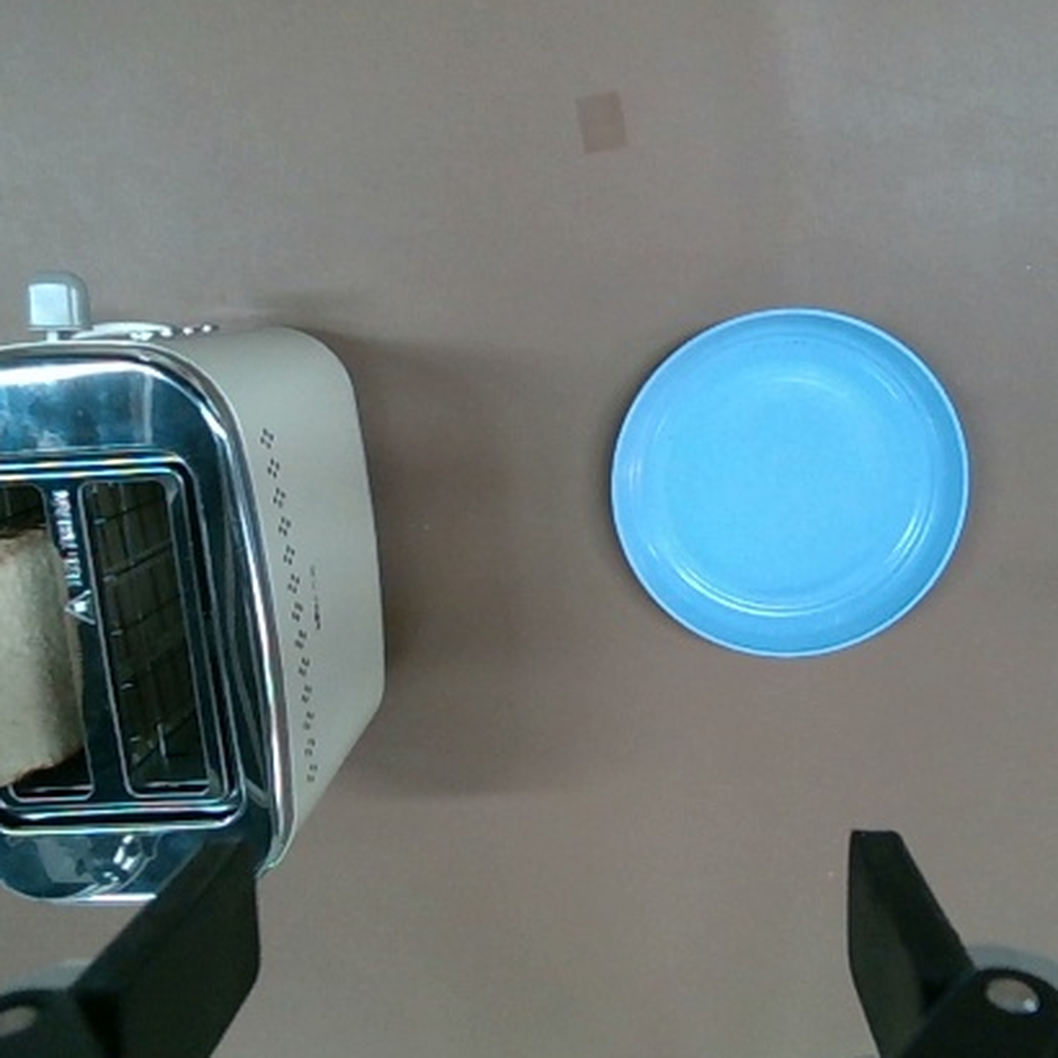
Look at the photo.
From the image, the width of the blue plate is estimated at 19.8 cm.
